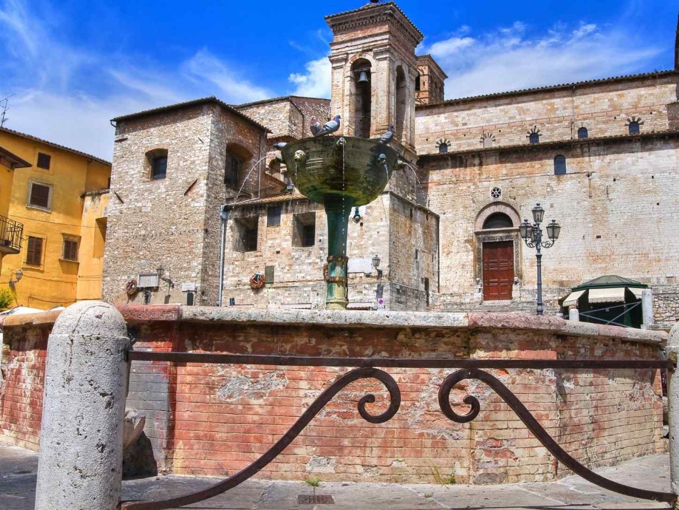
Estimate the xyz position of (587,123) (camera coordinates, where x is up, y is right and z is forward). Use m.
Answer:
(5.67, 10.71, 27.34)

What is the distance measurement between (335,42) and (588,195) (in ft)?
39.7

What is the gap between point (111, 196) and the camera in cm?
2810

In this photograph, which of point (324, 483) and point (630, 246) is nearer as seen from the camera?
point (324, 483)

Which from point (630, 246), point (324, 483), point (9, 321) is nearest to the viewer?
point (324, 483)

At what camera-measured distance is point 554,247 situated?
81.2 ft

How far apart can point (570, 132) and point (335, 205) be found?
21434 millimetres

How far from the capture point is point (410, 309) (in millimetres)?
23873

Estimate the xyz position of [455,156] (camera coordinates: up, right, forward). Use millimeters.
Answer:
(4109, 4846, 26699)

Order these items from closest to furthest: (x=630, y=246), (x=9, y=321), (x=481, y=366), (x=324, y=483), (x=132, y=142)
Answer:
(x=481, y=366) → (x=324, y=483) → (x=9, y=321) → (x=630, y=246) → (x=132, y=142)

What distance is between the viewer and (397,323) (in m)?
4.79

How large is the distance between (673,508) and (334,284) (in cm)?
574

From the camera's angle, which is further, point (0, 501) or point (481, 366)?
point (0, 501)

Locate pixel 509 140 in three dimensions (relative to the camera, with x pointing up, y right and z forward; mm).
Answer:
(5121, 7638, 28543)

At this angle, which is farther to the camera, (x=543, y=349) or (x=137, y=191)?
(x=137, y=191)

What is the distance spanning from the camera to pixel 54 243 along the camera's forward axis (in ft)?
97.6

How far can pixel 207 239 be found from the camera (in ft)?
83.4

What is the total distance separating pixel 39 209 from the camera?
29.3 metres

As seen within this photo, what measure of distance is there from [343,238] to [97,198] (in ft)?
80.3

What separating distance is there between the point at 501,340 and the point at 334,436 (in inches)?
57.6

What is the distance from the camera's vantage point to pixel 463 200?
26451 millimetres

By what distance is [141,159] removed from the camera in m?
27.7

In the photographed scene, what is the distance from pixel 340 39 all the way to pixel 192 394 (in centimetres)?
2420
